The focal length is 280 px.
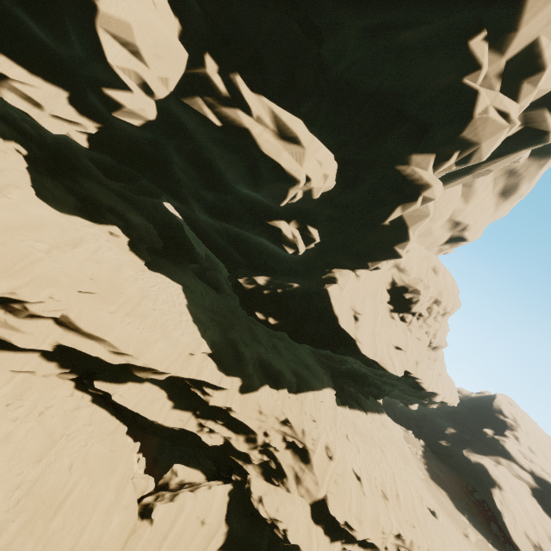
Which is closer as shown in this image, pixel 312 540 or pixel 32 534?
pixel 32 534

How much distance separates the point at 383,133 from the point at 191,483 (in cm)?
1964

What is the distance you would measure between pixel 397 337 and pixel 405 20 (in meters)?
16.0

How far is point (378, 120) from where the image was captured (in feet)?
42.1

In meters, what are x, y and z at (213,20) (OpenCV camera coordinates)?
(-2.56, -10.63, 11.47)

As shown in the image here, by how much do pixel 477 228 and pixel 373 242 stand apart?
65.6 feet

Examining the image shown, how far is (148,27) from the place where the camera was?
8.38m

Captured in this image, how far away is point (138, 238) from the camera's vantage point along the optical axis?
51.2 ft

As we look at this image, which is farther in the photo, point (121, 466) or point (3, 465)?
point (121, 466)

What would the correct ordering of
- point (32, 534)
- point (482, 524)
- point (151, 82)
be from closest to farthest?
point (32, 534) → point (151, 82) → point (482, 524)

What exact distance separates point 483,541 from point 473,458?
15105mm

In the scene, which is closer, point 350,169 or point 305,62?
point 305,62

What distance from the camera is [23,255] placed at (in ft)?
29.2

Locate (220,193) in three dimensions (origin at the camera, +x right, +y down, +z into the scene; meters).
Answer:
(-2.91, -4.38, 14.69)

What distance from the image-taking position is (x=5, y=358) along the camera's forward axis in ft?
31.6

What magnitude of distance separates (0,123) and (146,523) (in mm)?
16566

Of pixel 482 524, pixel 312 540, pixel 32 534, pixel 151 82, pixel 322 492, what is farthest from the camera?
pixel 482 524

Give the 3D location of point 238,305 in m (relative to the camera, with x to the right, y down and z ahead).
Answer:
(-3.21, 2.55, 23.64)

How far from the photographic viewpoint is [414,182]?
46.2 ft

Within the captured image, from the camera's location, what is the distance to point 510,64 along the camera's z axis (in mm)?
11812

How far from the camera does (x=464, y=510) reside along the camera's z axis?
4294cm

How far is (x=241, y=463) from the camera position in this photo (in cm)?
1495

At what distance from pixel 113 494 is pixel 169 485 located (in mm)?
4327
